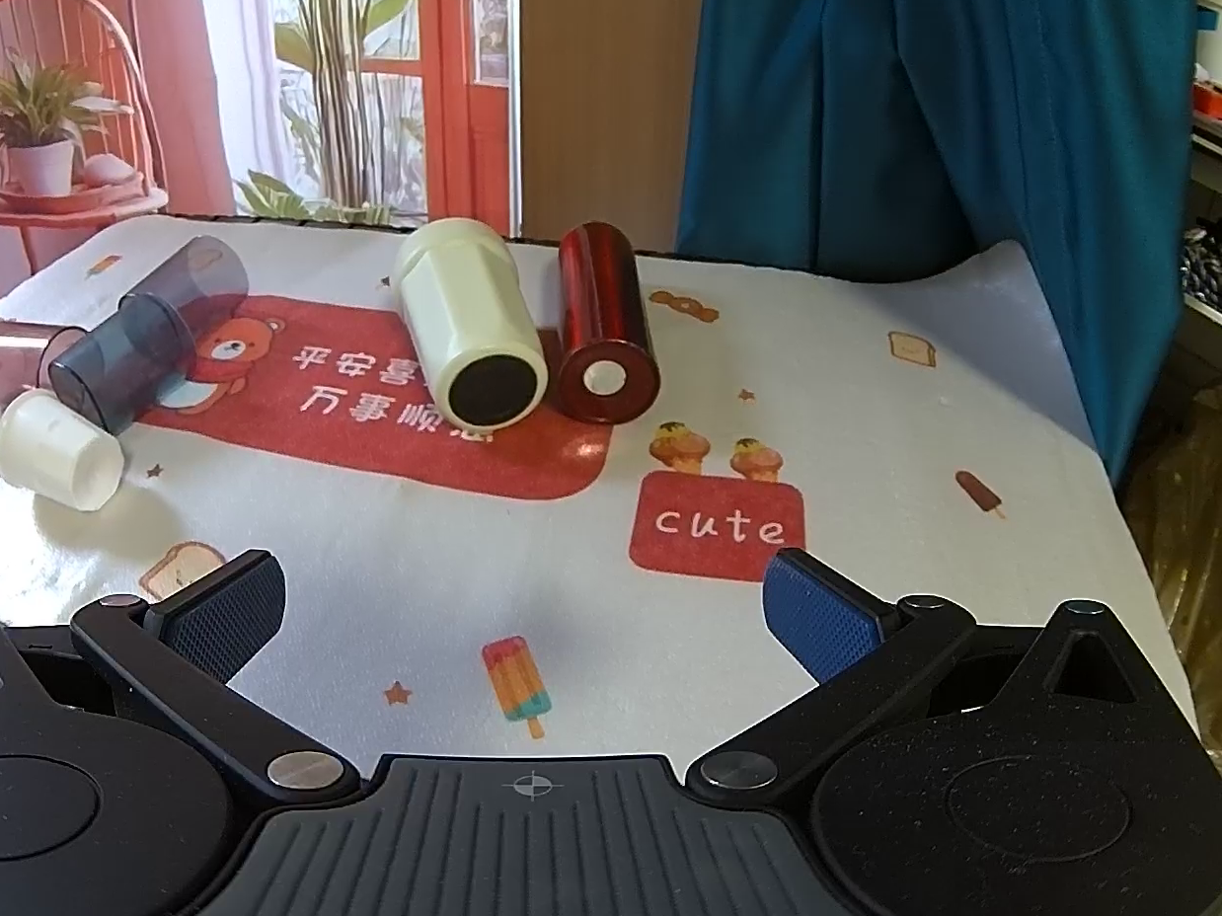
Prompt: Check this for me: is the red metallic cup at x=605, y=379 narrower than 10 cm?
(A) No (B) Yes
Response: B

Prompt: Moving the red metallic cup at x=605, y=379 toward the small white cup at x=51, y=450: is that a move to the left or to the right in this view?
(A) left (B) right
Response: A

